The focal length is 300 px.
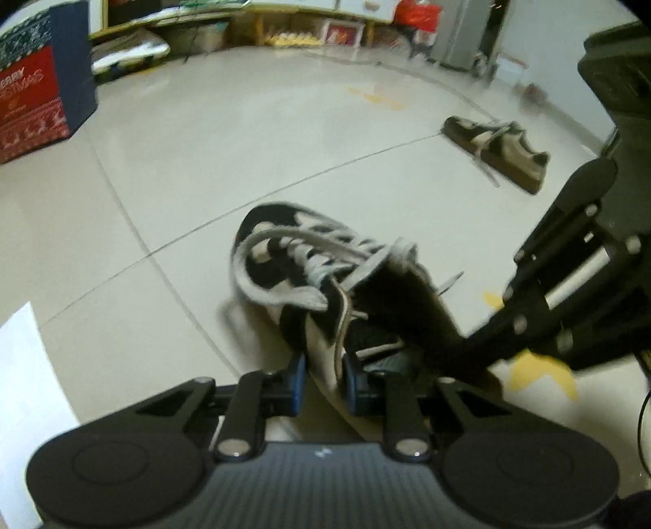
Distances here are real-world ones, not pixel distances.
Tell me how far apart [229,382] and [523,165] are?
0.60 meters

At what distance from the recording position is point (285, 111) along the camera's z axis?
499mm

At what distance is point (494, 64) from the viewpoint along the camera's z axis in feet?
7.73

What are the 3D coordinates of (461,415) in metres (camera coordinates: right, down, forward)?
(0.037, 0.034, 0.069)

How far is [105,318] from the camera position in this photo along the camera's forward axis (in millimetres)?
206

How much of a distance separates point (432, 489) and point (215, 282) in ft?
0.77

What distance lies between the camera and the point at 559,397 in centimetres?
22.5

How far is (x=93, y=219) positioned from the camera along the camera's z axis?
0.27 metres

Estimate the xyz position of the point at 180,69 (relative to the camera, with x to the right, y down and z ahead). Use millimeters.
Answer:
(-440, -671, 684)

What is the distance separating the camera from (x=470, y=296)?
0.29 metres

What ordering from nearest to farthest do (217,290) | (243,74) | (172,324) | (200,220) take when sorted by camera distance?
(172,324), (217,290), (200,220), (243,74)

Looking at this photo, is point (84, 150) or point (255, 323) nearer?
point (255, 323)

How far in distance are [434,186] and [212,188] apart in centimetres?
30.6

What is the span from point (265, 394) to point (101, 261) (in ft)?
0.82

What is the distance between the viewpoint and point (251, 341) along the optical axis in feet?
0.72

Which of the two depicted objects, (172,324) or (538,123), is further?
(538,123)

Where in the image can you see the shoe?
(326, 285)

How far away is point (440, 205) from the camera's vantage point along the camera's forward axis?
1.244ft
